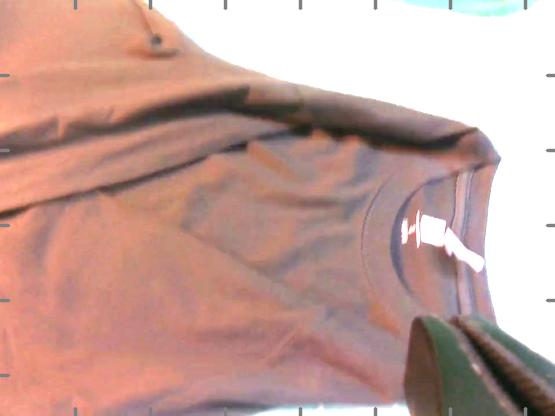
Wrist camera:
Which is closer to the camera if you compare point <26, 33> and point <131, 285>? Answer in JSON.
{"value": "point <131, 285>"}
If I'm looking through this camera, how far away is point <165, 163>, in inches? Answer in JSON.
{"value_in": 17.2}
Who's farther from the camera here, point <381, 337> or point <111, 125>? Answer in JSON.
{"value": "point <111, 125>"}
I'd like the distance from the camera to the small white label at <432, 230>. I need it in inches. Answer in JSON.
{"value_in": 16.7}
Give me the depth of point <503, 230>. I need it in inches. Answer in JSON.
{"value_in": 17.1}
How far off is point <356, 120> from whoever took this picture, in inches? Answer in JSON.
{"value_in": 18.3}
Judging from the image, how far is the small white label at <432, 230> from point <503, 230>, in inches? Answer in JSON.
{"value_in": 2.4}
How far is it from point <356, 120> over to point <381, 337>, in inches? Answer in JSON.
{"value_in": 7.5}
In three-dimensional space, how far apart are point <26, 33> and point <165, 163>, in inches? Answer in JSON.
{"value_in": 8.2}
